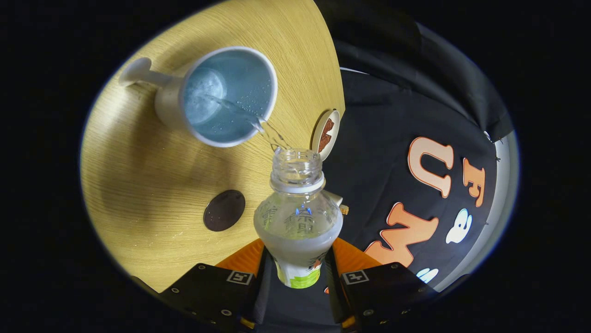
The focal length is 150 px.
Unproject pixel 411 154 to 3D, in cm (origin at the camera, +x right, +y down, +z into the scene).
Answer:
(51.6, -9.8, 56.5)

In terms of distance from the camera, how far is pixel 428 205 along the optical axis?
1.566ft

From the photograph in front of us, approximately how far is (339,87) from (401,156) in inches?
17.74

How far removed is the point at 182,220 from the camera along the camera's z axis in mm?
177

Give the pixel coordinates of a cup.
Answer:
[222,99]

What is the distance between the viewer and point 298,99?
0.34 metres

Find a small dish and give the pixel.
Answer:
[325, 134]

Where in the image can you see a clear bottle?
[298, 217]

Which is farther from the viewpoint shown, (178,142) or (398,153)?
(398,153)

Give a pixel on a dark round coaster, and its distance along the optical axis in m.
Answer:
(225, 210), 0.269 m

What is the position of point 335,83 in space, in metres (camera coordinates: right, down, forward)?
(0.143, -0.410, 0.501)

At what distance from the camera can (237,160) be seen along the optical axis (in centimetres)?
25.6

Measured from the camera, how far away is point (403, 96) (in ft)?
2.13

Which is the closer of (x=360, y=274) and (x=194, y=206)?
(x=360, y=274)

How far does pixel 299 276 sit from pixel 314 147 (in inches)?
17.31

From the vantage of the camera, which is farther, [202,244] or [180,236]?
[202,244]

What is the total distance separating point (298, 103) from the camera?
1.146 ft

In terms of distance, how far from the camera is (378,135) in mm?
640

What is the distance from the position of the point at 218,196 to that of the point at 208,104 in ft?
0.58

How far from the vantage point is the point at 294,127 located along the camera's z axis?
38.9 cm

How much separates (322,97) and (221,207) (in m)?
0.47
